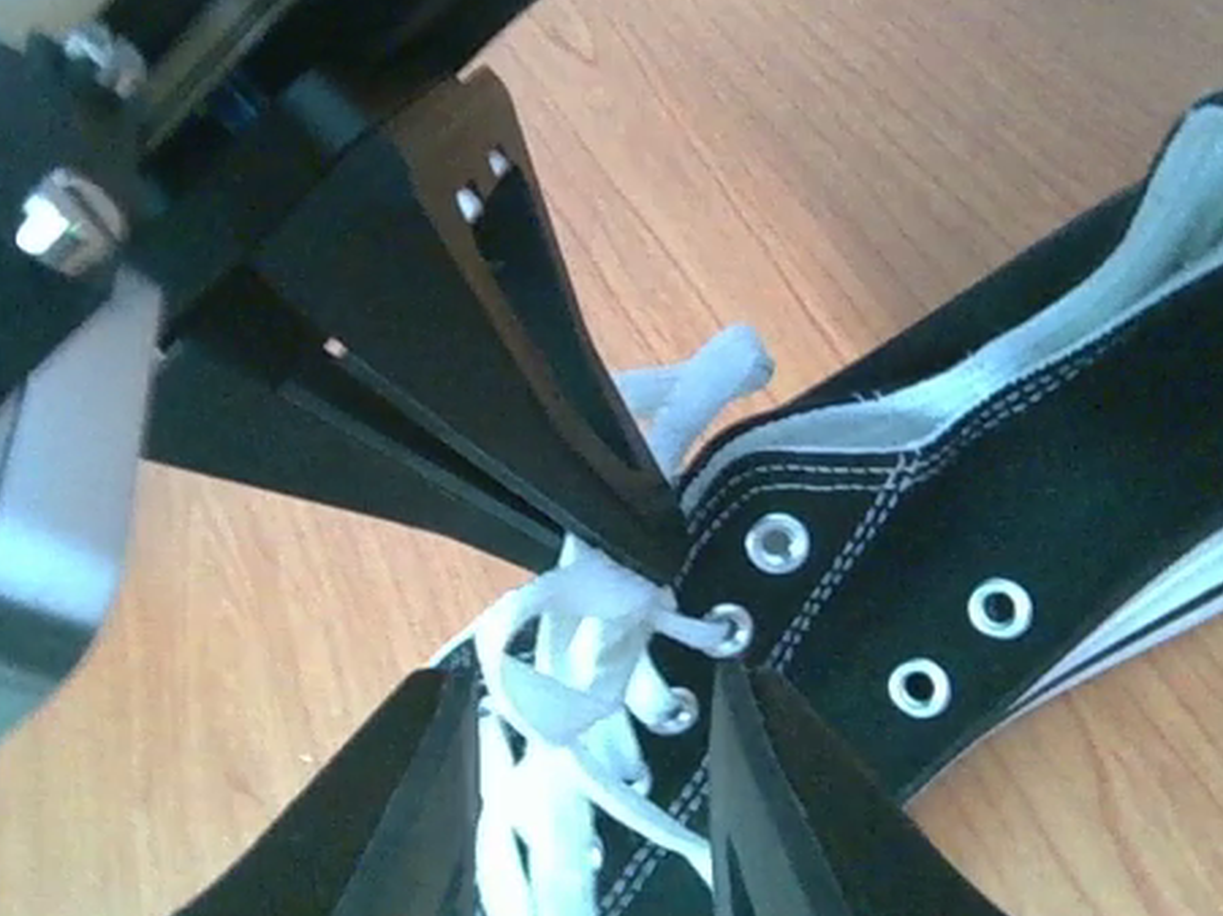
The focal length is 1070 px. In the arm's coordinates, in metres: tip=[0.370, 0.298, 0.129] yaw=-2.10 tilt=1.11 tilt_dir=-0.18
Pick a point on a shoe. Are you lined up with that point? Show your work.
Shoe: at (1194, 390)
Spot straight below the gripper: (1000, 854)
Gap right in the image: about 0.050 m
Gap up in the image: about 0.056 m
Image right, in the arm's axes = (cos(yaw), sin(yaw)) = (cos(-2.10), sin(-2.10)) = (-0.505, -0.863)
Image up, in the arm's axes = (-sin(yaw), cos(yaw)) = (0.863, -0.505)
Move = gap right * image right + gap up * image up = 0.050 * (-0.505, -0.863) + 0.056 * (0.863, -0.505) = (0.023, -0.071) m
New position = tip + move = (0.370, 0.298) + (0.023, -0.071) = (0.393, 0.227) m
Distance to move = sqrt(0.023^2 + (-0.071)^2) = 0.075 m
Lined up (within 0.02 m)? 0.075 >= 0.02, so no
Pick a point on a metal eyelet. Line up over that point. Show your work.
Metal eyelet: at (778, 544)
Spot straight below the gripper: (1000, 854)
Gap right in the image: about -0.013 m
Gap up in the image: about 0.041 m
Image right, in the arm's axes = (cos(yaw), sin(yaw)) = (cos(-2.10), sin(-2.10)) = (-0.505, -0.863)
Image up, in the arm's axes = (-sin(yaw), cos(yaw)) = (0.863, -0.505)
Move = gap right * image right + gap up * image up = -0.013 * (-0.505, -0.863) + 0.041 * (0.863, -0.505) = (0.042, -0.009) m
New position = tip + move = (0.370, 0.298) + (0.042, -0.009) = (0.412, 0.289) m
Distance to move = sqrt(0.042^2 + (-0.009)^2) = 0.043 m
Lined up to begin with (within 0.02 m)? 0.043 >= 0.02, so no
